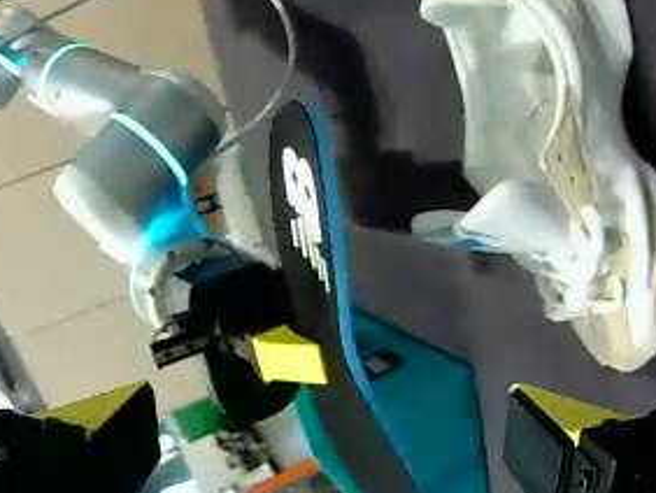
Seen from the camera, of the spot at column 110, row 24 and the spot at column 122, row 110 the further one is the spot at column 110, row 24.
Measured from the camera, the farther of the spot at column 503, row 224 and the spot at column 108, row 336 is the spot at column 108, row 336.
From where the picture was taken, the spot at column 40, row 263 is about 2.09 metres away.
From the lens, the spot at column 26, row 217 is about 1.98 metres away.
